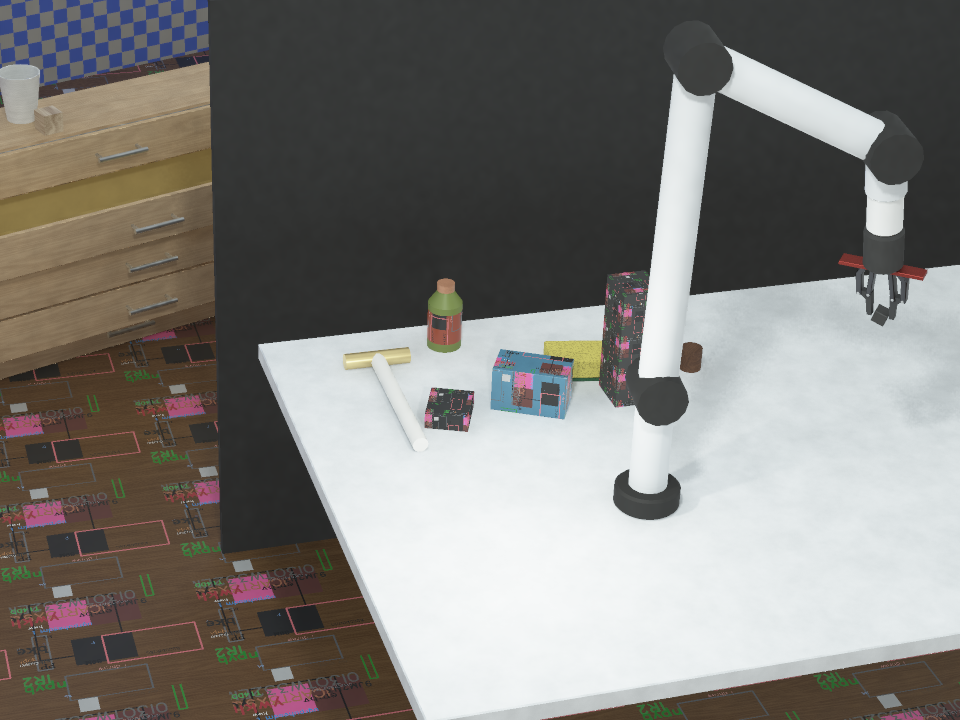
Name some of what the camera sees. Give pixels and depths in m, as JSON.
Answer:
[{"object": "hammer", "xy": [391, 387], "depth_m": 3.434}, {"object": "bottle", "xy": [444, 318], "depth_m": 3.557}]

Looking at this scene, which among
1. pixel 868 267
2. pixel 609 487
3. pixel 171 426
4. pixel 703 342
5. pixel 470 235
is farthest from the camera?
pixel 171 426

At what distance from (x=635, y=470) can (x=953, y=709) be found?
1.027 meters

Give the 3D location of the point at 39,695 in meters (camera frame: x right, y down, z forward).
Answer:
(-0.779, 0.593, 3.766)

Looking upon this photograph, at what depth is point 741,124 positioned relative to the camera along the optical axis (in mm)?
4041

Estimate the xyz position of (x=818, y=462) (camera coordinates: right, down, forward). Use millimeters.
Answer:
(530, 161, 3335)

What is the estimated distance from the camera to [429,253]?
397.3cm

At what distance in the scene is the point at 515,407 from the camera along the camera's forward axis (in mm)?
3423

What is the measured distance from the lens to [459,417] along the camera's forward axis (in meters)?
3.359

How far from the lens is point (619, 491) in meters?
3.180

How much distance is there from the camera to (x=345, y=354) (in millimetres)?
3517

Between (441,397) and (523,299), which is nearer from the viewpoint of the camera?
(441,397)

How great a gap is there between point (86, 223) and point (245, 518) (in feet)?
2.548

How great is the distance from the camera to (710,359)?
142.01 inches

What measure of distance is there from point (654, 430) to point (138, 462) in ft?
5.383

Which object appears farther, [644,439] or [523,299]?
[523,299]

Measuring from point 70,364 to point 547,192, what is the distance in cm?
135.2

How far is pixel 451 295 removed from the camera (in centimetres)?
355.4
